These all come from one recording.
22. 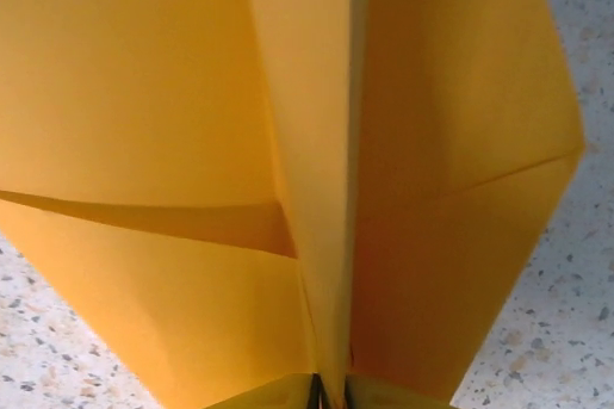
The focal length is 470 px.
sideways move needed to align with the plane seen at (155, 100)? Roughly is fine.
30 millimetres left
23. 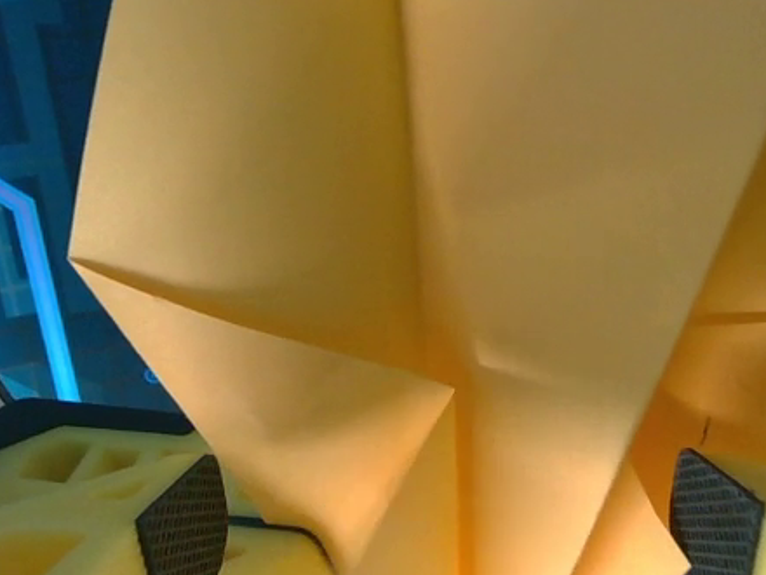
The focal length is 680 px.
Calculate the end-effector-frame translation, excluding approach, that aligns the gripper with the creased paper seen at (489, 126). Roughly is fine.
5 millimetres right, 47 millimetres up
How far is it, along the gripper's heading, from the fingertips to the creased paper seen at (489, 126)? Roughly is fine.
about 14 millimetres
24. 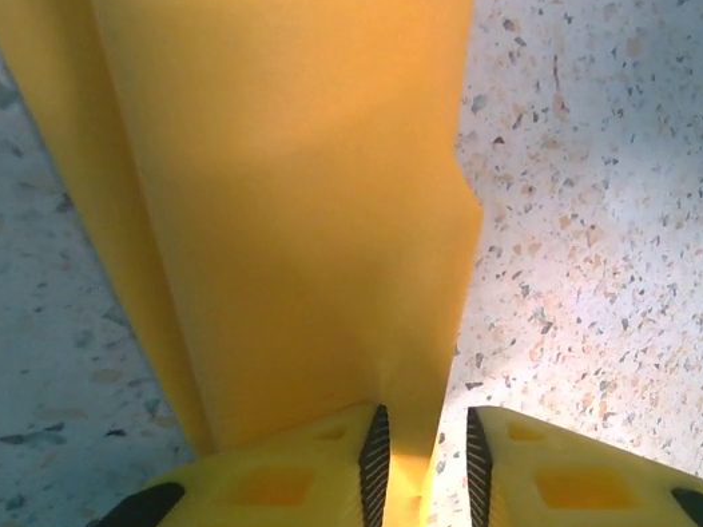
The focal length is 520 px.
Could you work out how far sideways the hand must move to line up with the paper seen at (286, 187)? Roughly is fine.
21 millimetres left
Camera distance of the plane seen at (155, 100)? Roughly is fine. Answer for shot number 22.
about 80 millimetres
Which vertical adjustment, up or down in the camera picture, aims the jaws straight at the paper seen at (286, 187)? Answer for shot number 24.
up
